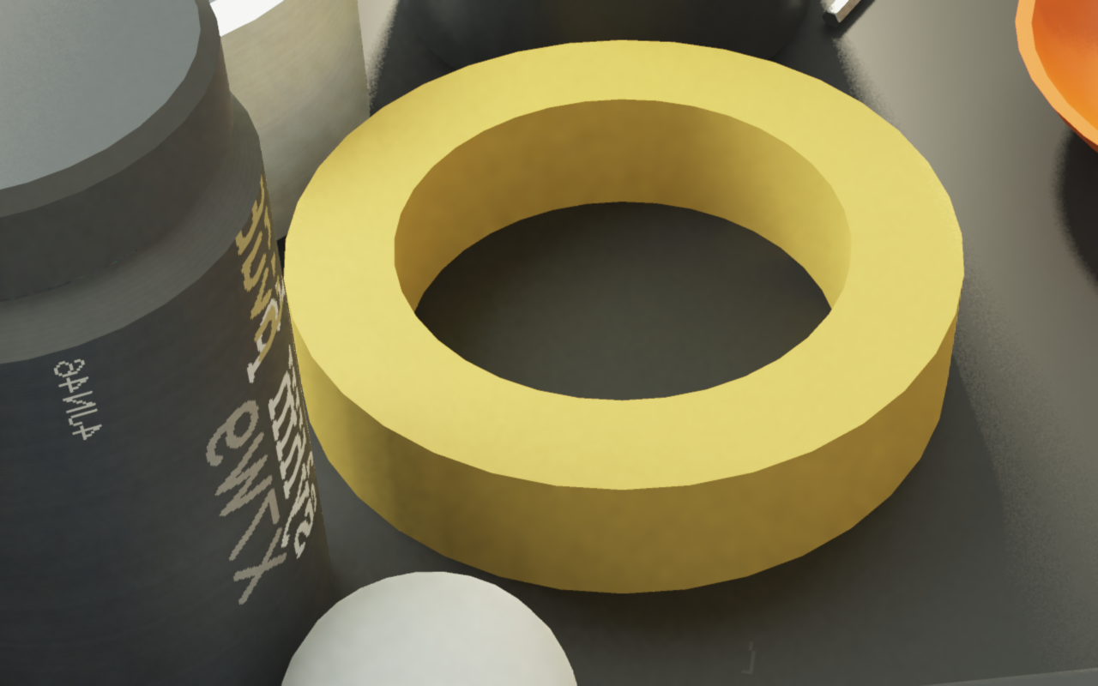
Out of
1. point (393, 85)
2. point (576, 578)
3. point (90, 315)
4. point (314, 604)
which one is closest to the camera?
point (90, 315)

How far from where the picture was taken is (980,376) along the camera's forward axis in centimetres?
33.5

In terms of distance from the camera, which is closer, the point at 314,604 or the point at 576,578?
the point at 314,604

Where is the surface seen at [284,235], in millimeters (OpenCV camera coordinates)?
(-49, -20, 367)

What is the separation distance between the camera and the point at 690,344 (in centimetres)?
34.3

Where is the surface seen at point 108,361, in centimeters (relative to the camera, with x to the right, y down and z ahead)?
(-4.9, 0.2, 22.1)

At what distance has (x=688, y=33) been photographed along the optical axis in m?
0.38

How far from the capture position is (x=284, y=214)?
364 mm

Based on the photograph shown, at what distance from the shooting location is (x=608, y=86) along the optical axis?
358 millimetres

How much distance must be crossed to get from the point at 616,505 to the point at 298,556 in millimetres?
49

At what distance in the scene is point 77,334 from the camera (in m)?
0.22

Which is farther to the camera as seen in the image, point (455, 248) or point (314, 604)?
point (455, 248)

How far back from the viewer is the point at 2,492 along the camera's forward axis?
0.753ft

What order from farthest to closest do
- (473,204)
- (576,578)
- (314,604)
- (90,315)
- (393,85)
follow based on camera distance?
(393,85)
(473,204)
(576,578)
(314,604)
(90,315)

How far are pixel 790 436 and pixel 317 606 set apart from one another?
74mm

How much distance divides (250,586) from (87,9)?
0.08 metres

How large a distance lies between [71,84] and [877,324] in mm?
142

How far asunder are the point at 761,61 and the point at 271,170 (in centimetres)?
9.2

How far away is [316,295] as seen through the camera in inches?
12.58

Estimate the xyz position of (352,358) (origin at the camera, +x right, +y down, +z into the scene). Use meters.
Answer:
(-0.031, 0.002, 0.309)

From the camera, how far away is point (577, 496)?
289mm

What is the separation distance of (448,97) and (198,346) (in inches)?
5.37
